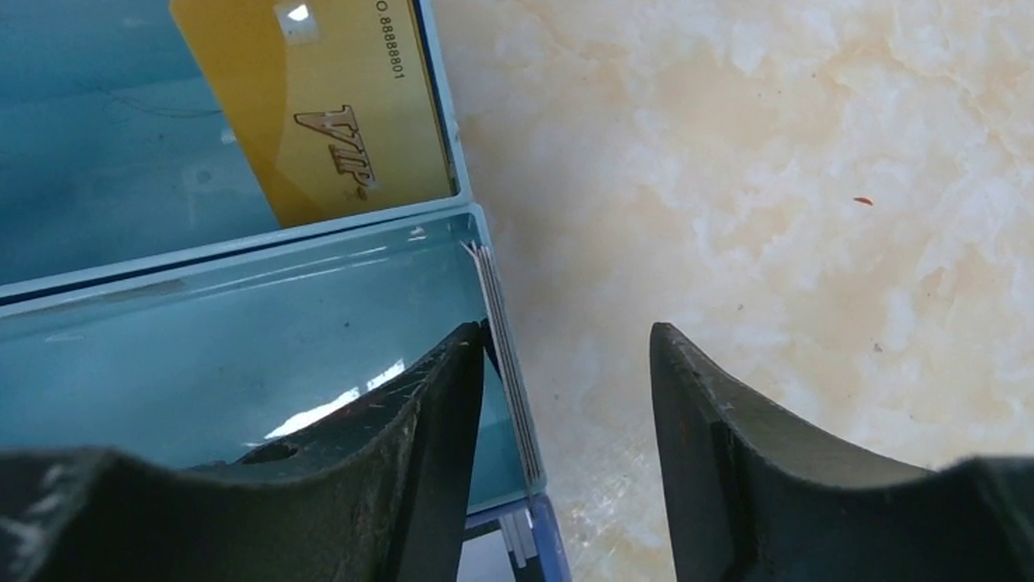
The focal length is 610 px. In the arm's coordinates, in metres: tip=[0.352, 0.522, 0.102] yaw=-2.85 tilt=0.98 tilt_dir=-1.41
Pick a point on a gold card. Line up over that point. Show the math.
Gold card: at (325, 91)
Spot straight below the gripper: (530, 325)
Offset right in the picture ≈ -0.063 m
Offset up in the picture ≈ 0.064 m
Picture right, in the arm's axes = (cos(yaw), sin(yaw)) = (cos(-2.85), sin(-2.85)) = (-0.958, -0.287)
Picture up, in the arm's axes = (-sin(yaw), cos(yaw)) = (0.287, -0.958)
Move = offset right · picture right + offset up · picture up = -0.063 · (-0.958, -0.287) + 0.064 · (0.287, -0.958) = (0.079, -0.043) m
Goal = tip + move = (0.352, 0.522) + (0.079, -0.043) = (0.431, 0.479) m
Distance to move = √(0.079² + (-0.043)²) = 0.090 m
Lined up already (within 0.02 m)? 0.090 ≥ 0.02, so no
